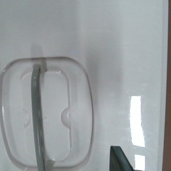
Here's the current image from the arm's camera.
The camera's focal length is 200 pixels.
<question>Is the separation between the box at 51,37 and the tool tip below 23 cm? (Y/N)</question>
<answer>Y.</answer>
